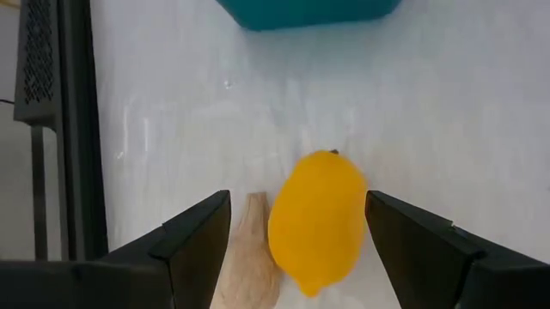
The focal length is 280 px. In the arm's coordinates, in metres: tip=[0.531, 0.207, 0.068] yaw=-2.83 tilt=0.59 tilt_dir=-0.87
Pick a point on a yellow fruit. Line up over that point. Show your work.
Yellow fruit: pixel (317, 218)
Where the gripper would land: (310, 206)
Error right in the image ~ 0.004 m
Error up in the image ~ -0.005 m
Image right, in the arm's axes = (cos(yaw), sin(yaw)) = (cos(-2.83), sin(-2.83)) = (-0.952, -0.307)
Image up, in the arm's axes = (-sin(yaw), cos(yaw)) = (0.307, -0.952)
Move = error right * image right + error up * image up = 0.004 * (-0.952, -0.307) + (-0.005) * (0.307, -0.952) = (-0.005, 0.004) m
Goal = tip + move = (0.531, 0.207) + (-0.005, 0.004) = (0.526, 0.211) m
Length of the move = sqrt((-0.005)**2 + 0.004**2) = 0.006 m
Lined up before moving (within 0.02 m)? 0.006 < 0.02, so yes
